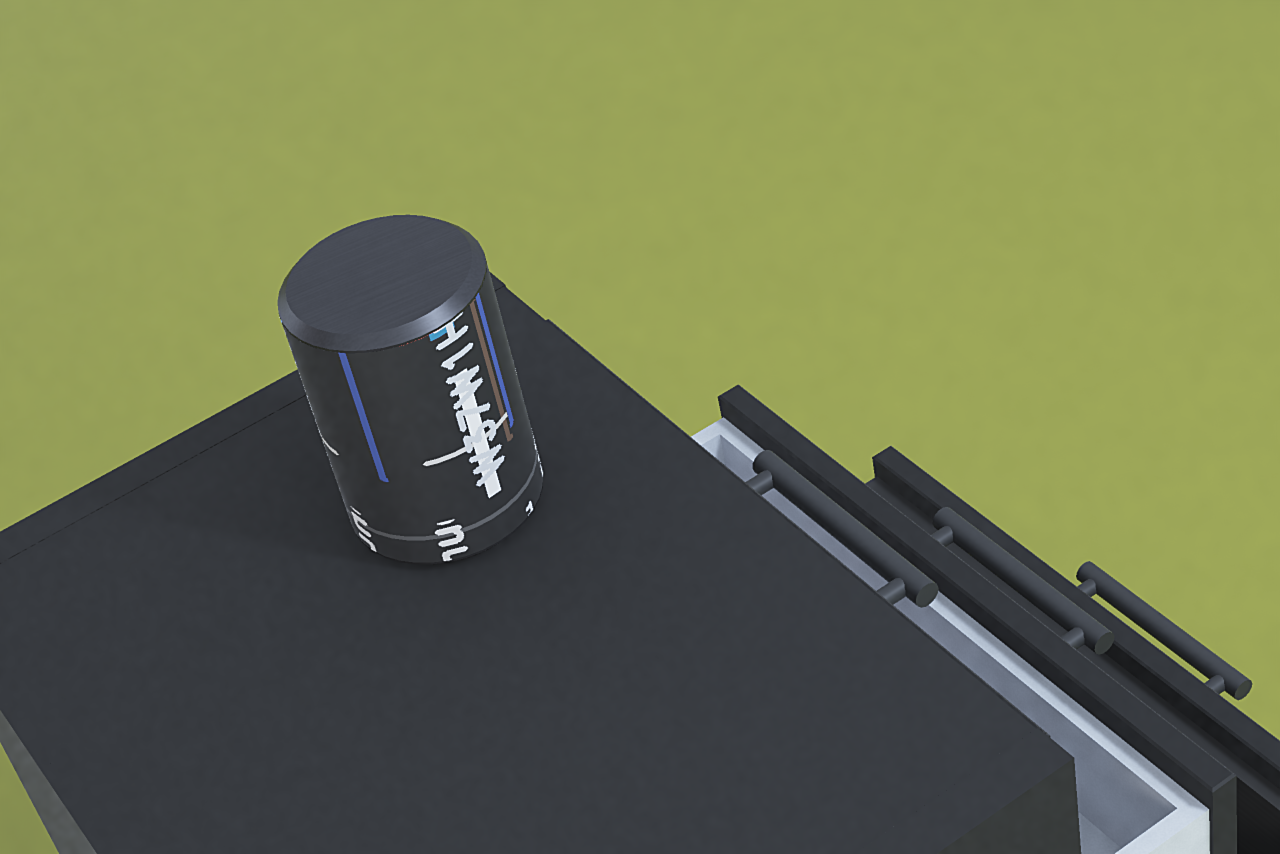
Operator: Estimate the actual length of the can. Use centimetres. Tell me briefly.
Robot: I'd put the can at 12.6 cm.
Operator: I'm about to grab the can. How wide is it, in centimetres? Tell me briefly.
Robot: I'd put it at 7.2 cm.
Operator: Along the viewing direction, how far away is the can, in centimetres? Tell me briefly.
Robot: Close to 80.1 cm.
